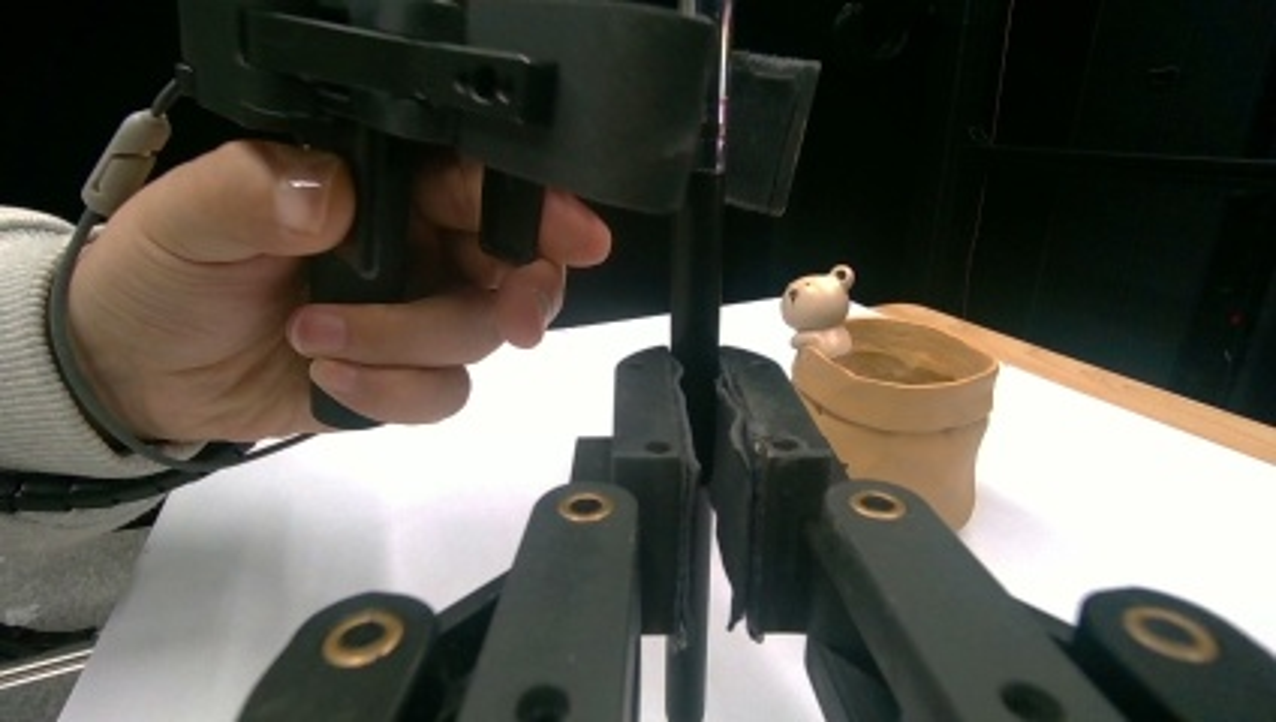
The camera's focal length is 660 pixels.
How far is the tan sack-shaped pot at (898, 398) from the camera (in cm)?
24.3
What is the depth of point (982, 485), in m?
0.31
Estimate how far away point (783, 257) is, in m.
1.34
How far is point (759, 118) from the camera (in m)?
0.11
